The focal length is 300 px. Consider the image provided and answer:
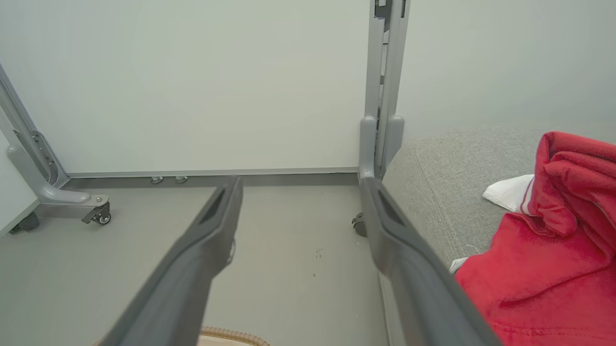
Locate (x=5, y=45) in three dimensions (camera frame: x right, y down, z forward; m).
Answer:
(-0.773, -0.326, 0.669)

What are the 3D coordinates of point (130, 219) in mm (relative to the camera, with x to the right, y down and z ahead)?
(-517, 137, 839)

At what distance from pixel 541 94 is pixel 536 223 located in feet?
1.942

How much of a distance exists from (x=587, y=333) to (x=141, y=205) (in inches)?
38.36

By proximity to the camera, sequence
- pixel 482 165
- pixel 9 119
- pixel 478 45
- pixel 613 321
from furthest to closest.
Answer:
1. pixel 9 119
2. pixel 478 45
3. pixel 482 165
4. pixel 613 321

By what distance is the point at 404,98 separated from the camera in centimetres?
73.3

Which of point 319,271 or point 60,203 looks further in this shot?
point 60,203

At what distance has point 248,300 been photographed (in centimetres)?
62.7

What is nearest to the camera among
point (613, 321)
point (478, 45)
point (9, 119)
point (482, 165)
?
point (613, 321)

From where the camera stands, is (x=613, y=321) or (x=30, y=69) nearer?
(x=613, y=321)

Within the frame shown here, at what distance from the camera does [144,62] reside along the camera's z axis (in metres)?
0.697

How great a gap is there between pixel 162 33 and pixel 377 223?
2.474ft

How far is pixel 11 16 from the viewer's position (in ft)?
2.065

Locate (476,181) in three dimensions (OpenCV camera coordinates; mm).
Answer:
(198, 10, 361)

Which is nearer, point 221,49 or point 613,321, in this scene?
point 613,321

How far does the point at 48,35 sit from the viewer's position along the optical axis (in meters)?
0.658

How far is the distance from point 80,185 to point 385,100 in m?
1.013

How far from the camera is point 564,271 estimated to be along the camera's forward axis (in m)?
0.233

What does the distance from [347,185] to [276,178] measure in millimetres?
225

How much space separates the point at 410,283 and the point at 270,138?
760 millimetres

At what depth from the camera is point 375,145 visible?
80.4cm

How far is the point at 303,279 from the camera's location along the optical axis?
66.2 cm

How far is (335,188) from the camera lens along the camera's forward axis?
901 mm
